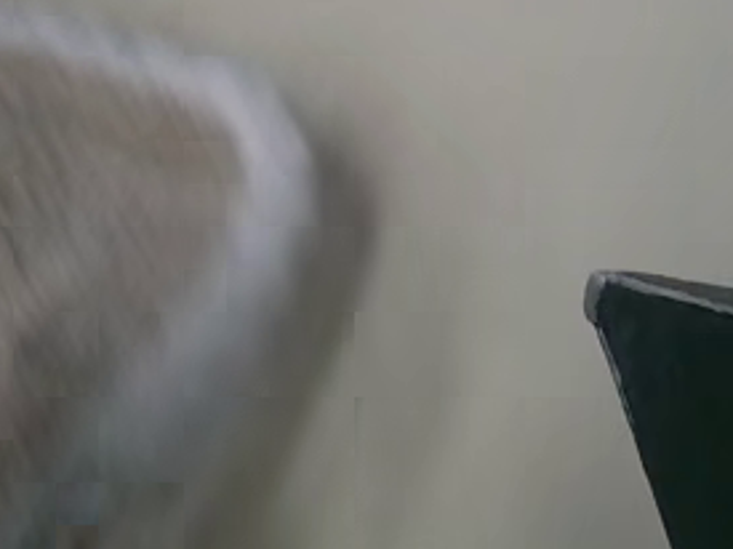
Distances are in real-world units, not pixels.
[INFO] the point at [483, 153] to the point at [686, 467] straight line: 7.1 cm
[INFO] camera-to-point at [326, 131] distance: 15.1 cm
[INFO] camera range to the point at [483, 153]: 15.6 cm
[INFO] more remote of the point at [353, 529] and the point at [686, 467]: The point at [353, 529]
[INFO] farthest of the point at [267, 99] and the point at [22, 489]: The point at [267, 99]
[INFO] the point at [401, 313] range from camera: 14.2 cm
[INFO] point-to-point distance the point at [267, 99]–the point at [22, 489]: 6.5 cm
